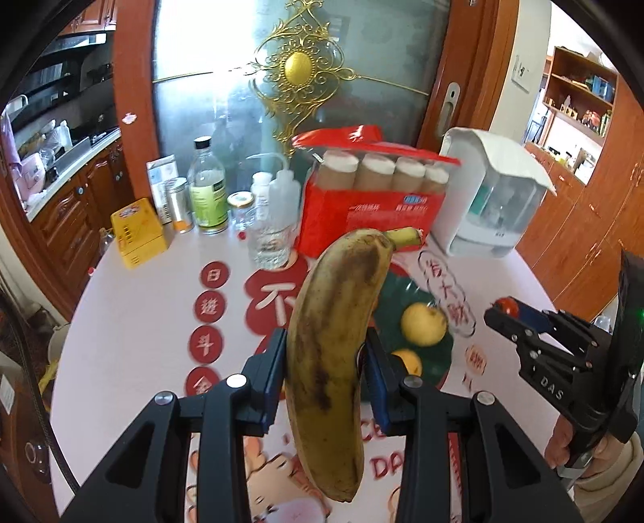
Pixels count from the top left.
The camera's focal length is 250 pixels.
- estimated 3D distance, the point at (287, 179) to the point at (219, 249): 186mm.
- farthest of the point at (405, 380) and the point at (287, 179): The point at (287, 179).
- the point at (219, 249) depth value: 451mm.
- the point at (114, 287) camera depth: 352mm.
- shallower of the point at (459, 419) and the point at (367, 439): The point at (459, 419).
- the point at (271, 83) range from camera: 373mm.
